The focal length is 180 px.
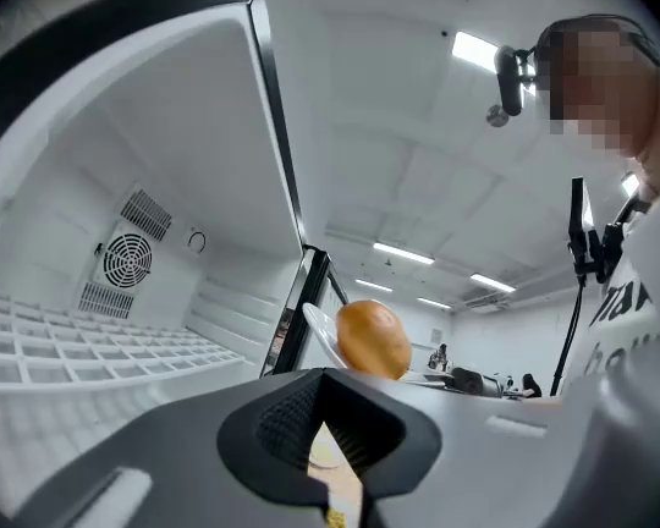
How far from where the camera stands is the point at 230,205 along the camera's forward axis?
252 mm

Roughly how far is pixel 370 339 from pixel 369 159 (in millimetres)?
3149

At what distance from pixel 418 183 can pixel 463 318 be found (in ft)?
17.35

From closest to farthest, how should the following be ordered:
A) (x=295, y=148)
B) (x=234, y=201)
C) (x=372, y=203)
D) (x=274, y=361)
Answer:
(x=234, y=201) < (x=274, y=361) < (x=295, y=148) < (x=372, y=203)

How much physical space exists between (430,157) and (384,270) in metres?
3.84

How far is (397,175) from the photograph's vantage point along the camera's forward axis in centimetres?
283.1

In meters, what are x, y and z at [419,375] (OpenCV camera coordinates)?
(0.106, 0.129, 0.181)

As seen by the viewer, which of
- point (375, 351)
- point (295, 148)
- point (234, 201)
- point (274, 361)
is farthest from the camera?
point (295, 148)

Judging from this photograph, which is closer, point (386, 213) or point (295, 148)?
point (295, 148)

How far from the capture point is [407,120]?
1.99m

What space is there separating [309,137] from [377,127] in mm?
952

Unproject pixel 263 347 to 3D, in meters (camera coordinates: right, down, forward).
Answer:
(-0.126, 0.157, 0.314)

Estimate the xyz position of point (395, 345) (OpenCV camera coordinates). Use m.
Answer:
(0.066, 0.081, 0.169)

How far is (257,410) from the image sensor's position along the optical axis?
56 mm

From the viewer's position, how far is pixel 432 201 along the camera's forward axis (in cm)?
304.3

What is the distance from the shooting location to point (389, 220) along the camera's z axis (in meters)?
3.85

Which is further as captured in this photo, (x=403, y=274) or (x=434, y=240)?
(x=403, y=274)

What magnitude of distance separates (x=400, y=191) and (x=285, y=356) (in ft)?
11.21

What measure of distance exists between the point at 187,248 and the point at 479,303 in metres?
6.32

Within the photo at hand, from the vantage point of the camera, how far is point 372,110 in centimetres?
201.8

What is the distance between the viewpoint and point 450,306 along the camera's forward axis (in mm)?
5605

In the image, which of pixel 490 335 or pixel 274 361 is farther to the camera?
pixel 490 335

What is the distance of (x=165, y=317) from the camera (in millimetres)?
269
